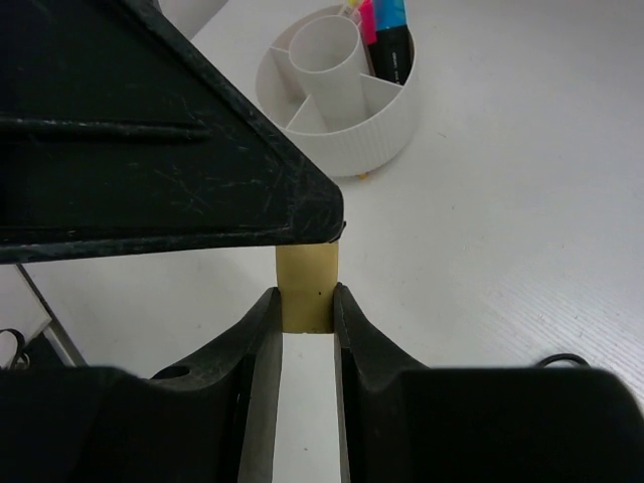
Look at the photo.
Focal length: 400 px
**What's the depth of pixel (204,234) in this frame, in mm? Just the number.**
86

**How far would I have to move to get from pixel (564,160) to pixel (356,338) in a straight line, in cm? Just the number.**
35.4

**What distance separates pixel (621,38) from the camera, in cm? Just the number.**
38.6

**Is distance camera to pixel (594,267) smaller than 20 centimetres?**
No.

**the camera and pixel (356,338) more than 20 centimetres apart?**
No.

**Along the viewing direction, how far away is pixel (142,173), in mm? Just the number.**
81

